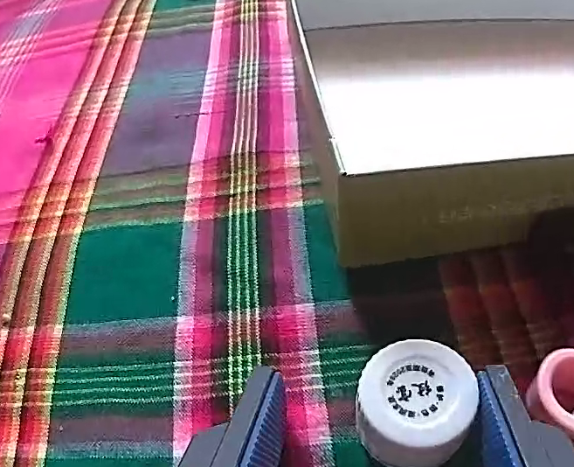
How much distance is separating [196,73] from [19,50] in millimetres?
129

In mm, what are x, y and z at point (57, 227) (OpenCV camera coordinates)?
(-81, -2, 178)

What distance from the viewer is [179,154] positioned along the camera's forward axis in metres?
0.196

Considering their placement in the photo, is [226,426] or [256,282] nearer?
[226,426]

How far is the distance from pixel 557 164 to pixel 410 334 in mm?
60

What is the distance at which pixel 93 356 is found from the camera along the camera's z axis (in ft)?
0.474

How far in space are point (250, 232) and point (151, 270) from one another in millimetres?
33

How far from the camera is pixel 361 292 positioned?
15.0cm

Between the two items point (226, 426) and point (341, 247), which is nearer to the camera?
point (226, 426)

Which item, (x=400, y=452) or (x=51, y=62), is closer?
(x=400, y=452)

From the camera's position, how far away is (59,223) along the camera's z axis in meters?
0.180

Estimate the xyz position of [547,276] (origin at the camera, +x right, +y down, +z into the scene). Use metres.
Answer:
(0.076, 0.013, 0.146)

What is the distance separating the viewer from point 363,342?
0.140m

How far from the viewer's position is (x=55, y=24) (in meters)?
0.290

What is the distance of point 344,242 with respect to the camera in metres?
0.144

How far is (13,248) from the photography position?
17.4 cm

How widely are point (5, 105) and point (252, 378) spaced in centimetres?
20.5

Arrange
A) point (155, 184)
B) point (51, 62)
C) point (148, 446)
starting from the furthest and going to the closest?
point (51, 62) > point (155, 184) > point (148, 446)

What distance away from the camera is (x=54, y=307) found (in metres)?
0.156

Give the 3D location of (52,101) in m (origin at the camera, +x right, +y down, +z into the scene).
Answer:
(-0.112, -0.061, 0.232)

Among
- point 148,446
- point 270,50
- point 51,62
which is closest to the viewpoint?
point 148,446

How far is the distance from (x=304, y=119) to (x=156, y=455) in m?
0.130

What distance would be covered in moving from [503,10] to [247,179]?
16.4 cm
